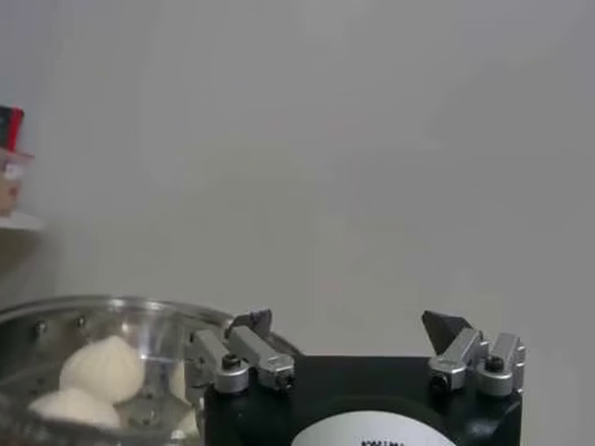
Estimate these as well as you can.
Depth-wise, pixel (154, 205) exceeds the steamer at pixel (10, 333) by 45.1 centimetres.
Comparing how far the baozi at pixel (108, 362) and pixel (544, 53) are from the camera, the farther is pixel (544, 53).
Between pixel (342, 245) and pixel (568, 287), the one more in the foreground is pixel (568, 287).
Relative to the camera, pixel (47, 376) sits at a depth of 41.8 centimetres.
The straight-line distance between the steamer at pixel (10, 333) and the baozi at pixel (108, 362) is 8.9 centimetres.
